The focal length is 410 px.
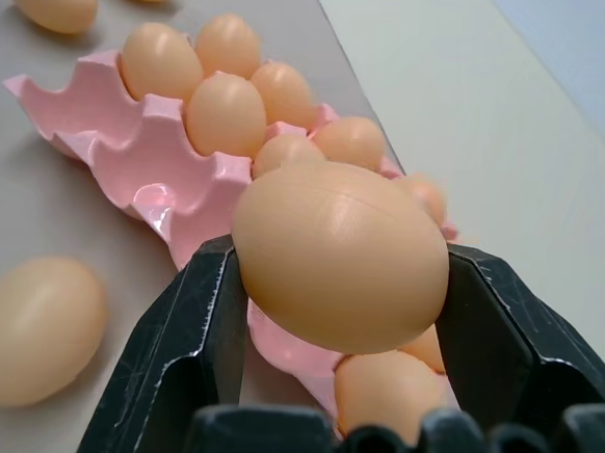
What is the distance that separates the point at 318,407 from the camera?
175 millimetres

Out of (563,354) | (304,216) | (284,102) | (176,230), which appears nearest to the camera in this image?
(563,354)

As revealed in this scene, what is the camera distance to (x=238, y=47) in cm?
23.7

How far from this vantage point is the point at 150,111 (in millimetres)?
188

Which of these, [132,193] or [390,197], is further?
[132,193]

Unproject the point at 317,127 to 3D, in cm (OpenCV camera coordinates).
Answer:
(0.9, -5.7, 23.6)

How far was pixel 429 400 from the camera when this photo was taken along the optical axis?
0.151m

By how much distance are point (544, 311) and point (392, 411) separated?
98mm

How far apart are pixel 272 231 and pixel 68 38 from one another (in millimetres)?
228

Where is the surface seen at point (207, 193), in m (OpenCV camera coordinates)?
(-0.042, -0.014, 0.181)

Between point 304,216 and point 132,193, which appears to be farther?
point 132,193

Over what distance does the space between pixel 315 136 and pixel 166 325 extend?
17.7 centimetres

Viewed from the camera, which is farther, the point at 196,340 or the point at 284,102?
the point at 284,102

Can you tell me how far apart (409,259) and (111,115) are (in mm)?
176

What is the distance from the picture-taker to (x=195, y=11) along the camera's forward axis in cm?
30.7

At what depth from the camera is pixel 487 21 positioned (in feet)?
2.053

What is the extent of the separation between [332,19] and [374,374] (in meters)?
0.358

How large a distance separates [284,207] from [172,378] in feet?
0.130

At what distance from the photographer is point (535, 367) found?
0.060 meters

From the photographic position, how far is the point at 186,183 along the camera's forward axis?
0.630 feet

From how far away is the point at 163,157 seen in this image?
7.64 inches

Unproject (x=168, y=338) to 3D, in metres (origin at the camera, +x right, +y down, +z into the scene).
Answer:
(-0.020, 0.017, 0.062)

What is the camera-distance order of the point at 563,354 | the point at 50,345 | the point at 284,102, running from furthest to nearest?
the point at 284,102, the point at 50,345, the point at 563,354
